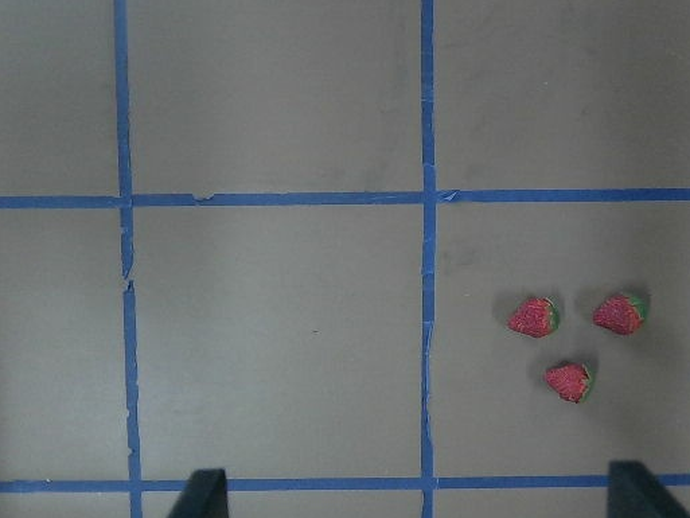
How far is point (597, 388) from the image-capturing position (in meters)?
0.508

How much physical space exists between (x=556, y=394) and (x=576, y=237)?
0.130 meters

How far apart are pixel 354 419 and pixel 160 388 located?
161 millimetres

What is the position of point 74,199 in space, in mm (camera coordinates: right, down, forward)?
(-216, -47, 506)

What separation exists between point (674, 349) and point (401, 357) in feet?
0.736

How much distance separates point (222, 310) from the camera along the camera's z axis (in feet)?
1.675

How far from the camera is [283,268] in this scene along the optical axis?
0.506 meters

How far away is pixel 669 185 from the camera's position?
49.2cm

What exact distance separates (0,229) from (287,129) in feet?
0.800

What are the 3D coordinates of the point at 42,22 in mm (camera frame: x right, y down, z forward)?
(-237, -186, 495)

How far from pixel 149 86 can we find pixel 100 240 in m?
0.129

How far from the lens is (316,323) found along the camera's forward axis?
20.06 inches

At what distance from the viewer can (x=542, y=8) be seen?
48.3cm

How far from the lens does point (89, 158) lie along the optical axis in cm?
50.3

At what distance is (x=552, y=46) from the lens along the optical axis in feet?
1.592

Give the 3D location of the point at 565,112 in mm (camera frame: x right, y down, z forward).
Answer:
(175, -116, 489)

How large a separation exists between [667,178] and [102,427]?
502 millimetres

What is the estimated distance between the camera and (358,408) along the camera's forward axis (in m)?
0.514
